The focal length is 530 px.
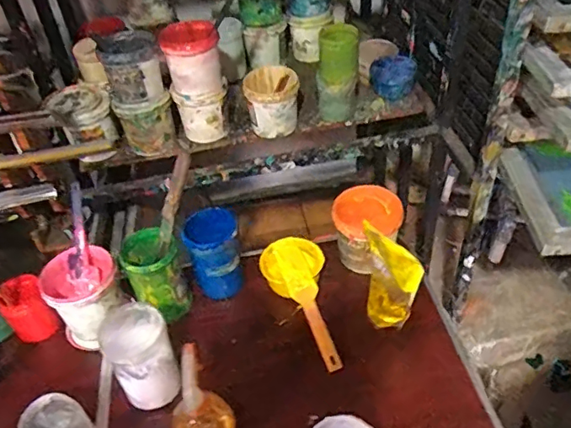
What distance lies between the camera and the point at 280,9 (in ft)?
4.460

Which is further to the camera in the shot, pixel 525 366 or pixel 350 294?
pixel 525 366

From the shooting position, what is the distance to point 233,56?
4.537 ft

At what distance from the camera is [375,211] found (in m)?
1.003

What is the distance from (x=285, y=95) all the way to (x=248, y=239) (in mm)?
813

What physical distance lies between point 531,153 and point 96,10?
3.972 feet

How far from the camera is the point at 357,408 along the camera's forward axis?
0.828 meters

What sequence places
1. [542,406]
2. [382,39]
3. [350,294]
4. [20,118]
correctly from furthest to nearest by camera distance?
1. [542,406]
2. [382,39]
3. [350,294]
4. [20,118]

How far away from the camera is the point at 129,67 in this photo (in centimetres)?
107.9

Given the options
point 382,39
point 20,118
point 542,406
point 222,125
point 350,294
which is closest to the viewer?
point 20,118

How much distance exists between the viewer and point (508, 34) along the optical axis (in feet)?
2.804

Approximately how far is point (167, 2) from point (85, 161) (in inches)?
21.98

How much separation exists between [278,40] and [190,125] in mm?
388

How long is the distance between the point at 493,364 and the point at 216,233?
1.027 m

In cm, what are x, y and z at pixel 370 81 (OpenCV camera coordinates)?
(21.2, -32.9, 132.1)

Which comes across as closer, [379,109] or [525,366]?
[379,109]

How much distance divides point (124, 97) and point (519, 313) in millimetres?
1241

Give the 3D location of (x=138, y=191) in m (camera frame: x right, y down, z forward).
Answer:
(-0.349, -0.053, 1.263)

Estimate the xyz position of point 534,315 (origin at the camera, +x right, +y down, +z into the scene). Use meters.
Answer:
(0.723, 0.295, 1.545)

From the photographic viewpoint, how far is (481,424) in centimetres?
78.5

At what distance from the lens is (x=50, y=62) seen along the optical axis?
1.361 m

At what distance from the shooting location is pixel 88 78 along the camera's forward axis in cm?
120.0

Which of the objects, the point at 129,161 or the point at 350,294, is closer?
the point at 350,294
